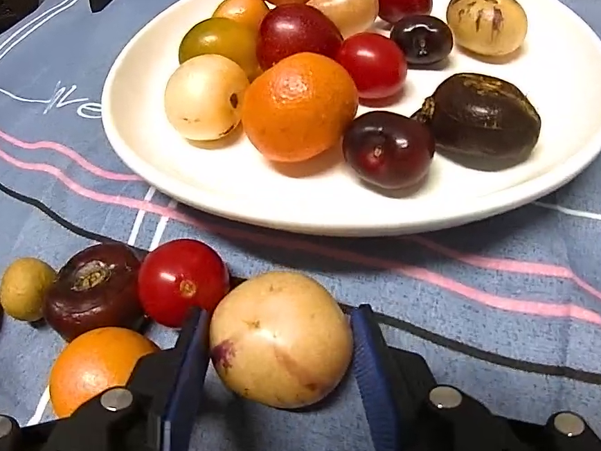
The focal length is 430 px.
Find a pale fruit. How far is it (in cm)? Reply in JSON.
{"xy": [281, 338], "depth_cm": 10.5}
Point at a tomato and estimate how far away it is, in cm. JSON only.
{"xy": [183, 280], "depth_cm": 12.6}
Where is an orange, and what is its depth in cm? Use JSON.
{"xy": [99, 368], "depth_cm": 10.2}
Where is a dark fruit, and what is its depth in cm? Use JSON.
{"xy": [91, 289], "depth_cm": 13.5}
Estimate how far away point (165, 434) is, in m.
0.070
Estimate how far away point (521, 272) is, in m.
0.128
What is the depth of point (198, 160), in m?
0.179
